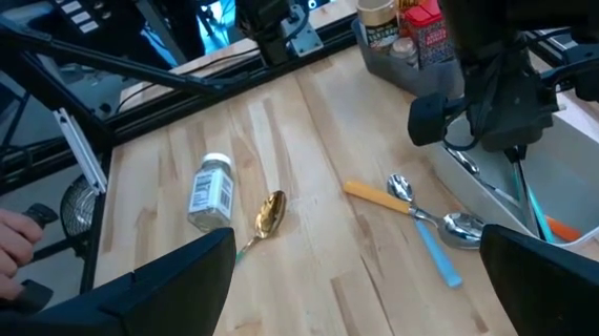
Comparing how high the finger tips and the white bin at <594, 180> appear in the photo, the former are lower.
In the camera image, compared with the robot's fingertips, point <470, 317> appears lower.
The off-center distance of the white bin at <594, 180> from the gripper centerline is 26.6 centimetres to the right.
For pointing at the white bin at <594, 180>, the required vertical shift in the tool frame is down.
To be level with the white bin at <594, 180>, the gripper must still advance 24.7 centimetres.
